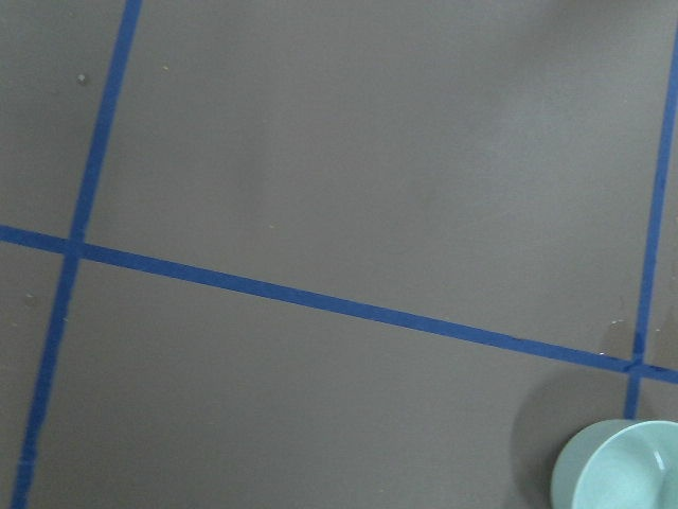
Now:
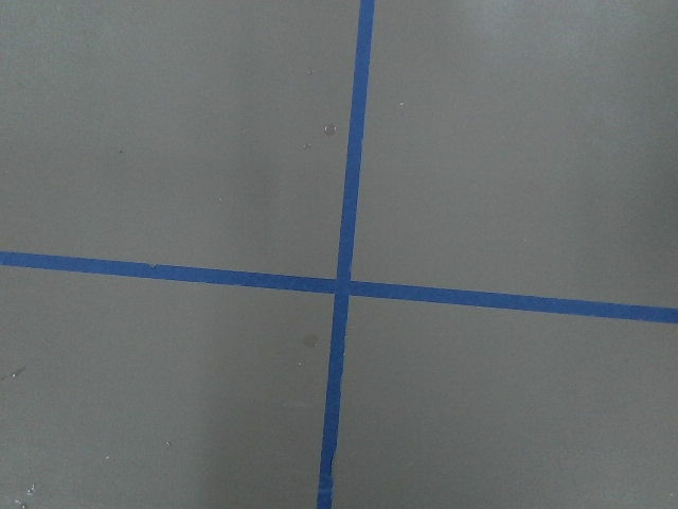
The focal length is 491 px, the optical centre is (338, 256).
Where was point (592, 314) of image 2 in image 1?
[330, 305]
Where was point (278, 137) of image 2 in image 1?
[24, 79]
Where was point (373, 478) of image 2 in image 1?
[81, 453]
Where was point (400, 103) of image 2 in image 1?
[165, 66]
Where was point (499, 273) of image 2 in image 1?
[244, 254]
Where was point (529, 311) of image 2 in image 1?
[268, 295]
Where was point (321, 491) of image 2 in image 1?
[21, 463]
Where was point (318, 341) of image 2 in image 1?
[39, 304]
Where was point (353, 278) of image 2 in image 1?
[85, 240]
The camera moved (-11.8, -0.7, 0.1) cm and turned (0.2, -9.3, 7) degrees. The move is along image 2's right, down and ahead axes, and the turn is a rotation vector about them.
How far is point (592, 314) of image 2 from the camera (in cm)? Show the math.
Match in image 1: (330, 305)
Lens distortion: small
With the camera's turn undone = (330, 305) rotated by (-0.2, 9.3, -7) degrees = (416, 303)
Disparity in x = 416 - 592 = -176 px
Pixels from centre = 416 - 338 = 78 px
Depth = (focal length × move right - pixels from centre × move ahead) / disparity = (491 × (-11.8) - 78 × 0.1) / (-176) = (-5793.8 - 7.8) / (-176) = -5801.6 / (-176) = 33.0 cm
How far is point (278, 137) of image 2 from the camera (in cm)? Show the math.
Match in image 1: (24, 79)
Lens distortion: small
With the camera's turn undone = (24, 79) rotated by (-0.2, 9.3, -7) degrees = (110, 128)
Disparity in x = 110 - 278 = -168 px
Pixels from centre = 110 - 338 = -228 px
Depth = (focal length × move right - pixels from centre × move ahead) / disparity = (491 × (-11.8) - (-228) × 0.1) / (-168) = (-5793.8 - (-22.8)) / (-168) = -5771 / (-168) = 34.4 cm
